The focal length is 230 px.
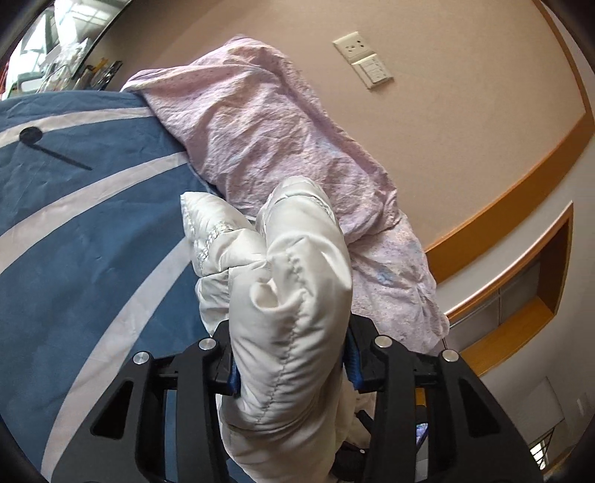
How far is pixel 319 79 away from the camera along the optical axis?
487mm

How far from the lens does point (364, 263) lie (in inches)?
22.47

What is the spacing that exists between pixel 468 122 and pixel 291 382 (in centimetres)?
78.3

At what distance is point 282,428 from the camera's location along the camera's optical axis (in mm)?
67

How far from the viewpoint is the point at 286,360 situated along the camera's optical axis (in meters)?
0.066

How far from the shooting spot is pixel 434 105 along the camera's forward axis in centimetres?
47.8

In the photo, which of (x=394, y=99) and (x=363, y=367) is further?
(x=394, y=99)

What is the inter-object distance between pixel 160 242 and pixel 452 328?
1660mm

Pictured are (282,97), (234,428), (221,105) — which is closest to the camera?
(234,428)

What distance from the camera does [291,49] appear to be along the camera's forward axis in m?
0.452

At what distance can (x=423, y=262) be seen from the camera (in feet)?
1.866

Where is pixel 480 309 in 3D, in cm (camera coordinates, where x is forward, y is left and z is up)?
(112.3, -123.6, -45.4)

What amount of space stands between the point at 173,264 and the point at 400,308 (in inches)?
22.57

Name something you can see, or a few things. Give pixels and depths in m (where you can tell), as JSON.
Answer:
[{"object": "wall", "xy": [464, 112], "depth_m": 0.466}, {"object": "blue striped bedsheet", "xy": [85, 238]}, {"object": "crumpled lilac duvet", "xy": [260, 123], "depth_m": 0.391}, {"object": "cream jacket", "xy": [293, 297]}]

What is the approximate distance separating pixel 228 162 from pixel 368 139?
379mm

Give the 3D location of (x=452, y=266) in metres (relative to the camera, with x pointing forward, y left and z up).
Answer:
(0.668, -0.545, -0.088)

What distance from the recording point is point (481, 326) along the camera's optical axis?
3.890 ft

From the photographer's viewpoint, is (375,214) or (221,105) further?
(375,214)
